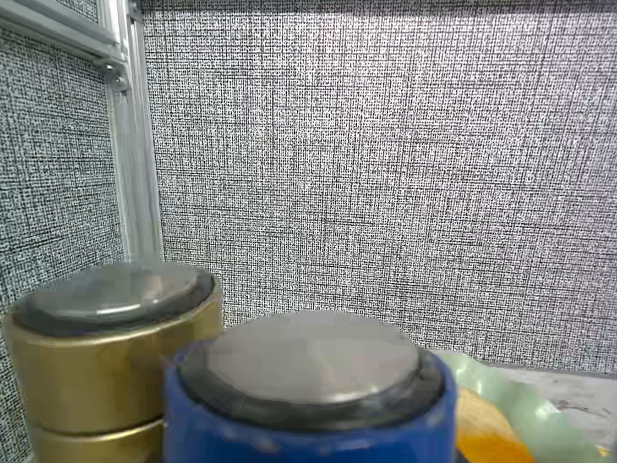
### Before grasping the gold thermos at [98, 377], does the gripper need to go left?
Yes

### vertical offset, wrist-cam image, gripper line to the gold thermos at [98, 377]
Up 23 mm

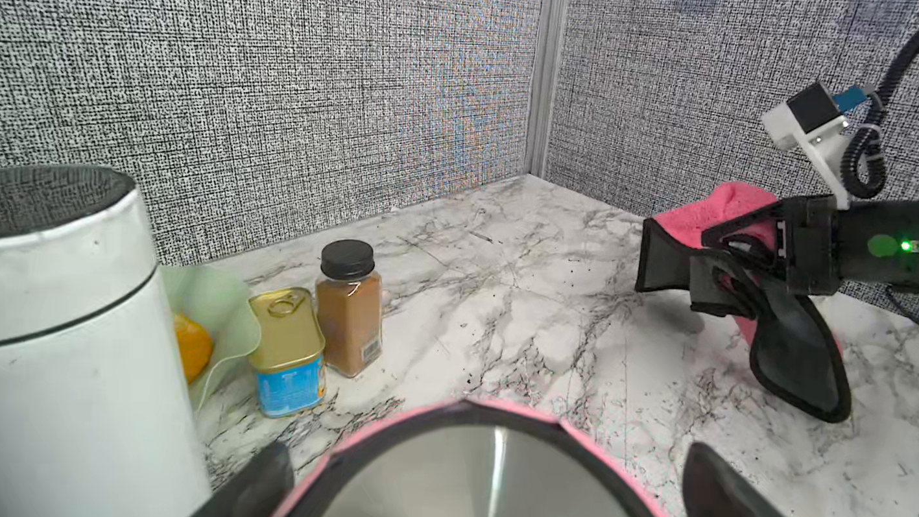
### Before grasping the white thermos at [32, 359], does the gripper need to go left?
Yes

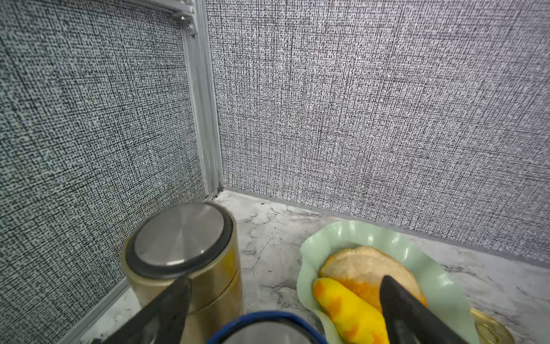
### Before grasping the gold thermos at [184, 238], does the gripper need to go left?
Yes

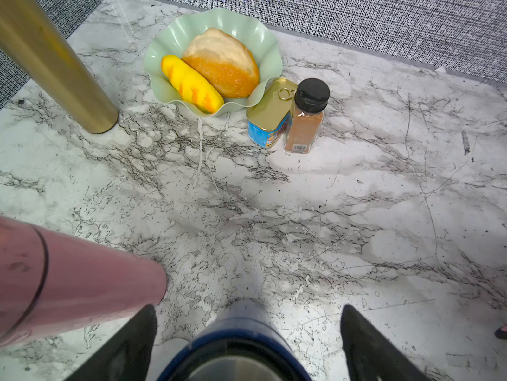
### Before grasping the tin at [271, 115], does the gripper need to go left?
No

